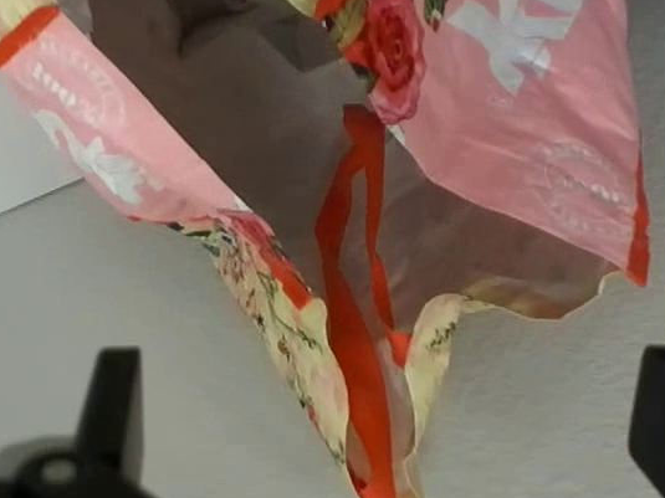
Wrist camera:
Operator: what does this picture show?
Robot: a torn-open pink and cream plastic bag with flowers printed on it lies on a pale surface, with dark gripper fingers at the lower edges.
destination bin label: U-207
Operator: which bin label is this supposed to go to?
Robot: it's supposed to go to bin U-207.
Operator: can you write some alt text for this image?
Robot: an opened floral plastic package on a light surface, seen between two dark gripper fingers.
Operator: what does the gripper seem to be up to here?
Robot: it looks like it may be getting ready to pick up the opened plastic packaging, though it isn't holding it yet.
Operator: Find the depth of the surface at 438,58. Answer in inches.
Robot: 18 inches
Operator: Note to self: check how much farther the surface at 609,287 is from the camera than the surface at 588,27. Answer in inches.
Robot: 6 inches
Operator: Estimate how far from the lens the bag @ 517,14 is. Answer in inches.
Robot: 19 inches
